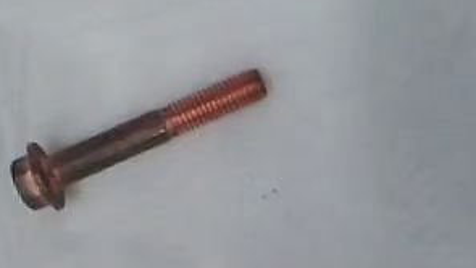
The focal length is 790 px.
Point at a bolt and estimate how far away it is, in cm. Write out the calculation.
Location: (137, 139)
Opposite edges: (15, 186), (251, 106)
Apparent span = √((251 − 15)² + (186 − 106)²) = 249 px
Physical span ≈ 7.3 cm
Distance from the camera = focal length × physical span ÷ apparent span = 790 × 7.3 ÷ 249 = 23.2 cm
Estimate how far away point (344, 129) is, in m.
0.228
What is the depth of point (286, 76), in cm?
23.3
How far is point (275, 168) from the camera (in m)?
0.231
